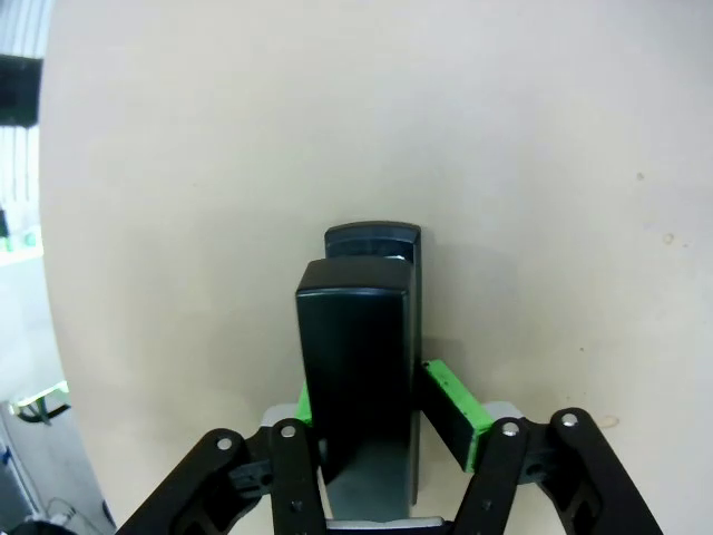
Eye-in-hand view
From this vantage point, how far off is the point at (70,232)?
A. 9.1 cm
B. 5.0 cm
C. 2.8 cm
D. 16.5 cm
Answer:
D
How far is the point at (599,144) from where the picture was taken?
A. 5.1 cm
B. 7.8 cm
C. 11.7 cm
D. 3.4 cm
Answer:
C
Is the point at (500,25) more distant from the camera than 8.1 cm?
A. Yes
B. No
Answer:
A
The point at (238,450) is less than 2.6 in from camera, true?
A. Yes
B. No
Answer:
B
